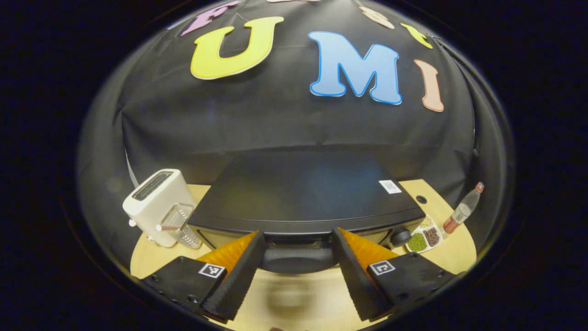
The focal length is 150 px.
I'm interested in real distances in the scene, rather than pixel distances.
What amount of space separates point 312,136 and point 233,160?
10.06 inches

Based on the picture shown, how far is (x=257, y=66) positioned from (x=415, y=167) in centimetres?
75.6

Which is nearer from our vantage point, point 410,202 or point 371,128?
point 410,202

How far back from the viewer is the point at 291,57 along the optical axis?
320mm

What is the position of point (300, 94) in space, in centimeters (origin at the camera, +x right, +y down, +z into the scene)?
(1.9, -24.9, 38.4)

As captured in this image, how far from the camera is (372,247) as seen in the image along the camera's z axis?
0.091 meters

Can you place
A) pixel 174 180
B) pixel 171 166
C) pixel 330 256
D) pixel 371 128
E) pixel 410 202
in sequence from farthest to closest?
pixel 171 166 > pixel 371 128 > pixel 174 180 > pixel 410 202 > pixel 330 256

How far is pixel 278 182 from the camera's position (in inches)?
9.28

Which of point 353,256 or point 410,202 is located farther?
point 410,202

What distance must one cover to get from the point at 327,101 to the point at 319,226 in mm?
398

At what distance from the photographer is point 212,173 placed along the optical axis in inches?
20.01

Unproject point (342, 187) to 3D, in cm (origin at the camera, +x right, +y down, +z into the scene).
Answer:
(7.3, 3.4, 21.5)

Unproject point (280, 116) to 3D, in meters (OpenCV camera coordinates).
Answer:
(-0.040, -0.177, 0.417)

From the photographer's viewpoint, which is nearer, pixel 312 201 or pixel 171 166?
pixel 312 201

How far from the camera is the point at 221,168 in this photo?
500 mm

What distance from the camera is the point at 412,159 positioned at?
18.96 inches

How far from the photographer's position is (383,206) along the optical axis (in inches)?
6.61

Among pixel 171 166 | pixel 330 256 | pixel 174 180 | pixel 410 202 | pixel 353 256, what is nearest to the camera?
pixel 353 256

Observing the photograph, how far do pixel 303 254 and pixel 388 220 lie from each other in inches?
4.49

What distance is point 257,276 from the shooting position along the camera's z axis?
0.757 feet

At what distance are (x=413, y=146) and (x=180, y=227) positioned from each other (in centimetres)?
81.9

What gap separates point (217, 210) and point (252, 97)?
37.0 centimetres

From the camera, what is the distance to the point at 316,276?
0.758ft
